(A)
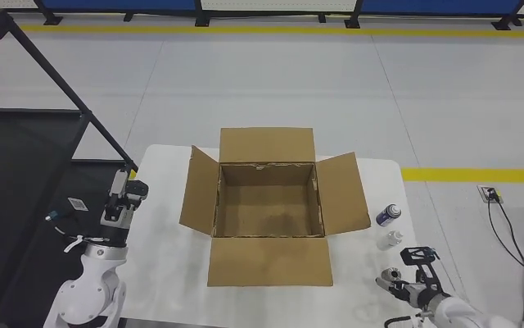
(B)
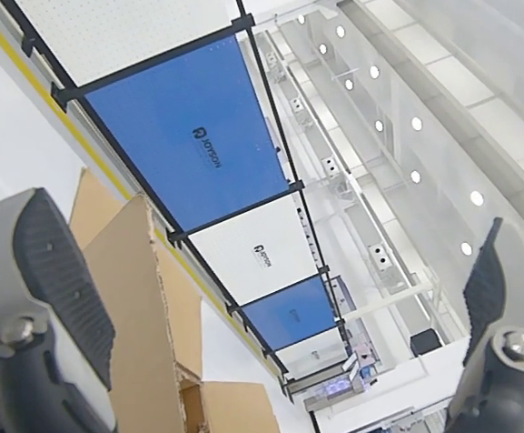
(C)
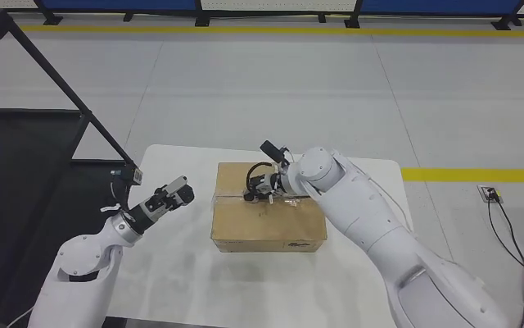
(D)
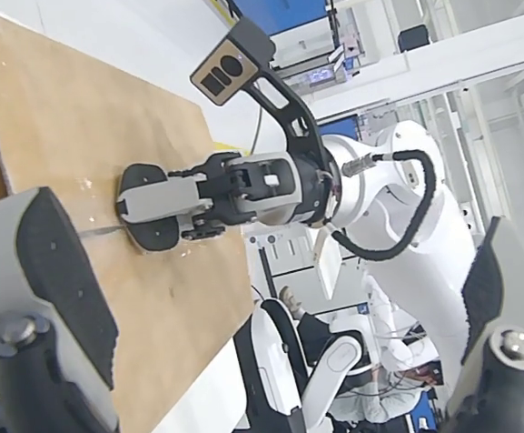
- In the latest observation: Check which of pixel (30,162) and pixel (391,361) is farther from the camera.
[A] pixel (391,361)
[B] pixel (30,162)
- A
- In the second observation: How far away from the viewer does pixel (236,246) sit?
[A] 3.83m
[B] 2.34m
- A
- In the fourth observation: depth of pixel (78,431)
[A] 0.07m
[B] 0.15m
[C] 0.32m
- A
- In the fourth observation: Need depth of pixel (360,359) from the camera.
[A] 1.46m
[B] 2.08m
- B
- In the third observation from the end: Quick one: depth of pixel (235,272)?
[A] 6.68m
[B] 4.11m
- B
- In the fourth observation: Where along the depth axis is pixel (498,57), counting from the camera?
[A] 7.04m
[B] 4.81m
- B
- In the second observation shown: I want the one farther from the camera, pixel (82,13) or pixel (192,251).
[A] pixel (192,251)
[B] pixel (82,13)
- A
